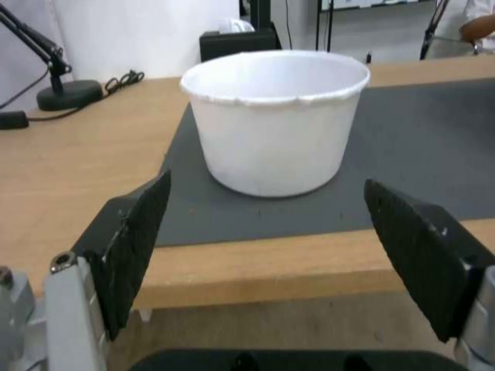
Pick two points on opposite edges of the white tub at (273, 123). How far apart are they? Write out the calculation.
Real size ≈ 17.6 cm
Endpoints: (197, 128), (352, 119)
Size in the image = √((352 − 197)² + (128 − 119)²) = 155 px
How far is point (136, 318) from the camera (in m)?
1.109
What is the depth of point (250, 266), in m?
0.231
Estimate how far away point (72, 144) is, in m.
0.450
